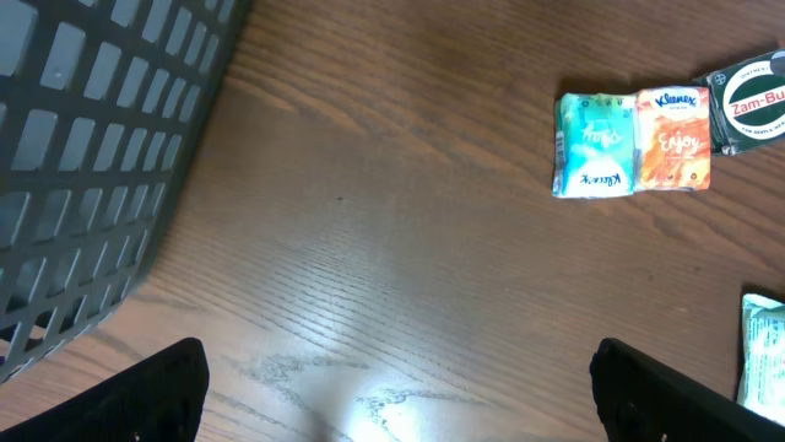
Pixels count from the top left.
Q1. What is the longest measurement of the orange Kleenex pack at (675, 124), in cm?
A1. 7.3 cm

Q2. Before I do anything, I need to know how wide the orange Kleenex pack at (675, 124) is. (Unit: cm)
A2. 5.1 cm

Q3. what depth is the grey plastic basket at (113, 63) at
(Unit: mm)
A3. 184 mm

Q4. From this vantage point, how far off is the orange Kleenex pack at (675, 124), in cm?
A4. 28.0 cm

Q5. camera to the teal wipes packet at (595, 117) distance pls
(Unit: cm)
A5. 28.2 cm

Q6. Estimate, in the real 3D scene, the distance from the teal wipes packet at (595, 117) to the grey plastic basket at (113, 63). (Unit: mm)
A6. 291 mm

